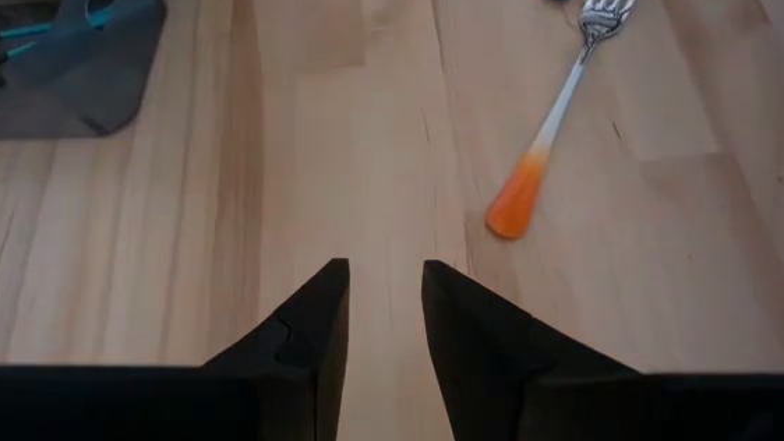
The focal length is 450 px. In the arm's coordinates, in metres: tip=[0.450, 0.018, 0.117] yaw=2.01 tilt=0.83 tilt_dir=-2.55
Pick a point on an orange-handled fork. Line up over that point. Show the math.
Orange-handled fork: at (601, 20)
Where the gripper would land: (416, 359)
Gap right in the image ~ 0.126 m
Gap up in the image ~ 0.190 m
Image right, in the arm's axes = (cos(yaw), sin(yaw)) = (cos(2.01), sin(2.01)) = (-0.425, 0.905)
Image up, in the arm's axes = (-sin(yaw), cos(yaw)) = (-0.905, -0.425)
Move = gap right * image right + gap up * image up = 0.126 * (-0.425, 0.905) + 0.190 * (-0.905, -0.425) = (-0.226, 0.033) m
Target = tip + move = (0.450, 0.018) + (-0.226, 0.033) = (0.224, 0.051) m
Length of the move = sqrt((-0.226)**2 + 0.033**2) = 0.228 m
Already lined up (within 0.02 m)? 0.228 >= 0.02, so no
